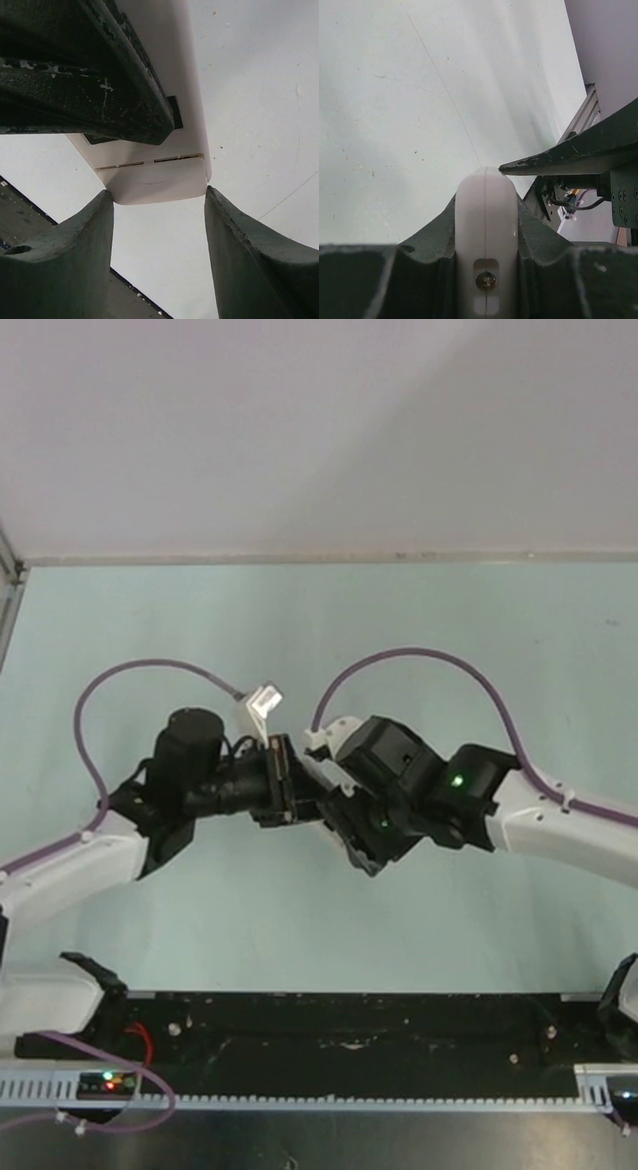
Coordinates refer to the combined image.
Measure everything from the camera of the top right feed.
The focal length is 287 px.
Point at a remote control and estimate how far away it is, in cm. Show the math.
Position in the image: (485, 189)
Opposite edges: (454, 243), (518, 243)
Apparent size = 518 − 454 = 64 px
Physical size ≈ 1.7 cm
Depth = focal length × physical size / apparent size = 287 × 1.7 / 64 = 7.6 cm
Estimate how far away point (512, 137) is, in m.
0.42
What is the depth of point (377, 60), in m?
0.25
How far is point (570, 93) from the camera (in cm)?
60.6
